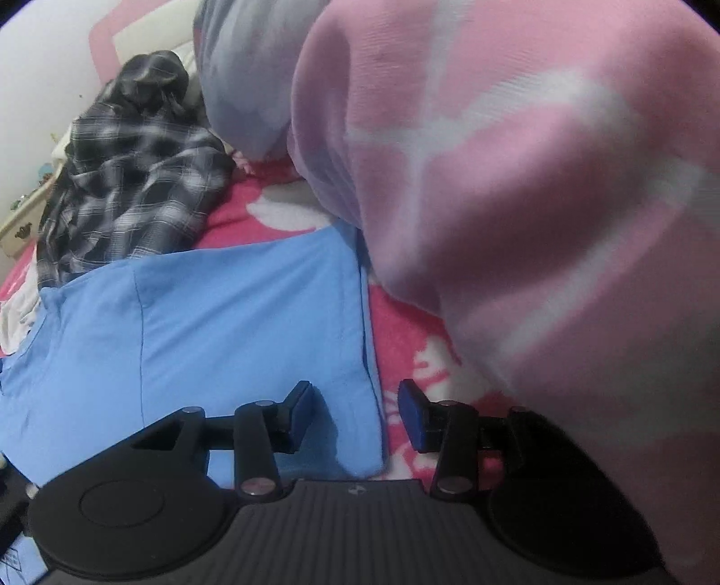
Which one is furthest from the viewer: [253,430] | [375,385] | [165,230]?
[165,230]

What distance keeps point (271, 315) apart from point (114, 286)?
0.474 ft

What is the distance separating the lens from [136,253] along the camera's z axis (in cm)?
24.3

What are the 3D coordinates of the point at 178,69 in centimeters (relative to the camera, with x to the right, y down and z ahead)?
(-24.2, -32.2, 32.0)

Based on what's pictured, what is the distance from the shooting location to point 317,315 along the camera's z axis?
7.35 inches

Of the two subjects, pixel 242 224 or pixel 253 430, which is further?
pixel 242 224

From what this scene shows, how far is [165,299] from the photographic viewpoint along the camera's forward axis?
21.4 centimetres

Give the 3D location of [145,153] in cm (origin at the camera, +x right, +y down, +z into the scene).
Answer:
(-24.9, -18.0, 30.5)

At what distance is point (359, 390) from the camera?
0.147 m

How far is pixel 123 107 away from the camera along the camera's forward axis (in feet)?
0.933

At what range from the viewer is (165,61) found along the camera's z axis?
306mm

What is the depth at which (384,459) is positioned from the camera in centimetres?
12.0

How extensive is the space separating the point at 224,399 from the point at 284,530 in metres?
0.132

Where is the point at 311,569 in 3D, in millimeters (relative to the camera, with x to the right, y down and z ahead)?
(-6, 36, 35)

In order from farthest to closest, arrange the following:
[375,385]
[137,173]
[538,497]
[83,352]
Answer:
[137,173], [83,352], [375,385], [538,497]

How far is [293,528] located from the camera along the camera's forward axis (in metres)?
0.044

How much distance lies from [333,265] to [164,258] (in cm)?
13.6

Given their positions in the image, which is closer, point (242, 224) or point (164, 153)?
point (242, 224)

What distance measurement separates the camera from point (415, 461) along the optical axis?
0.119 m

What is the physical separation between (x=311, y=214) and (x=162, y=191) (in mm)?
162

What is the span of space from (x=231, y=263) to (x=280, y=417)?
16.3 centimetres

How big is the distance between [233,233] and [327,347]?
15.9 cm

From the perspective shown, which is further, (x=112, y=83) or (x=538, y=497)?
(x=112, y=83)
